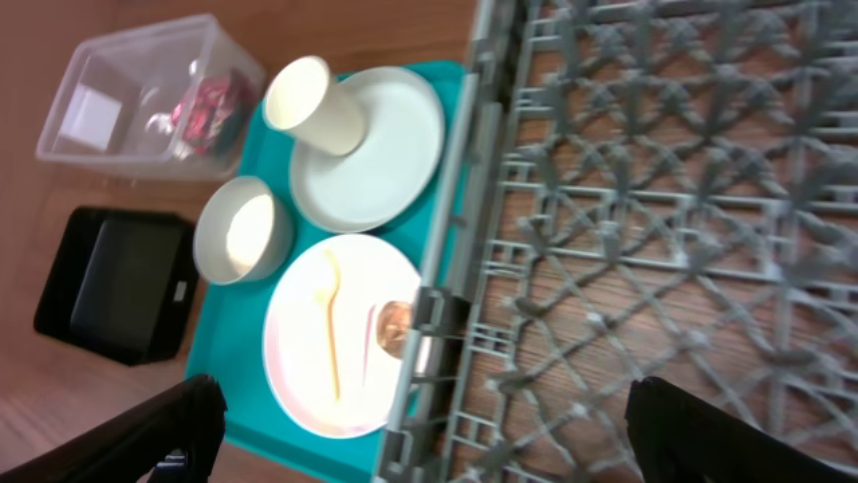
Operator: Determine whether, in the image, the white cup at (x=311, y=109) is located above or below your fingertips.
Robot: Above.
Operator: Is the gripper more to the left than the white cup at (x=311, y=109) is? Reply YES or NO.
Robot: NO.
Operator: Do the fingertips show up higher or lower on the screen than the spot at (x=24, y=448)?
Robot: Higher.
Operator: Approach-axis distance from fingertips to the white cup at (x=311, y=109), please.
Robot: 0.357 m.
